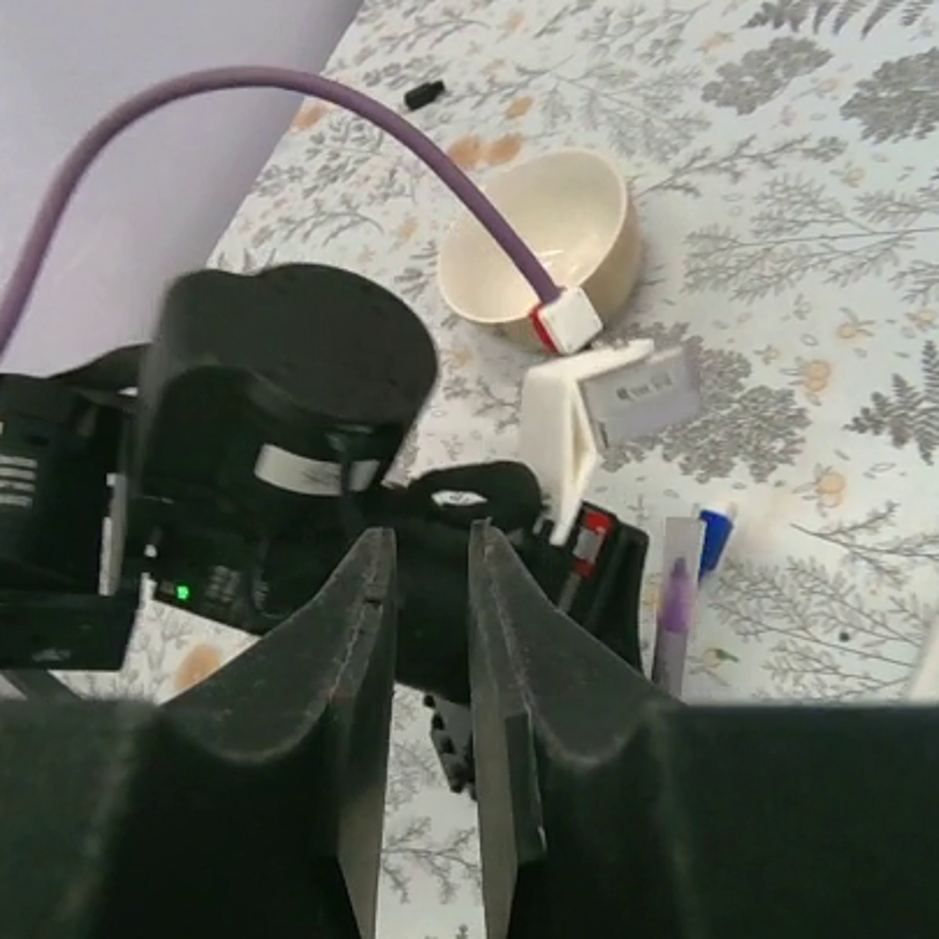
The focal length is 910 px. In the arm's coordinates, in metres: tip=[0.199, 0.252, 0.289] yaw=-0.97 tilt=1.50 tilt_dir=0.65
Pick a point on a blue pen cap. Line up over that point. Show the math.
Blue pen cap: at (715, 522)
Spot straight below the gripper: (847, 840)
Error right in the picture ≈ -0.023 m
Error up in the picture ≈ 0.136 m
Picture right, in the arm's axes = (cos(yaw), sin(yaw)) = (cos(-0.97), sin(-0.97)) = (0.565, -0.825)
Picture up, in the arm's axes = (-sin(yaw), cos(yaw)) = (0.825, 0.565)
Move = error right * picture right + error up * picture up = -0.023 * (0.565, -0.825) + 0.136 * (0.825, 0.565) = (0.099, 0.096) m
Goal = tip + move = (0.199, 0.252) + (0.099, 0.096) = (0.298, 0.348) m
Length of the move = sqrt(0.099^2 + 0.096^2) = 0.138 m
Lined up before moving (within 0.02 m)? 0.138 >= 0.02, so no
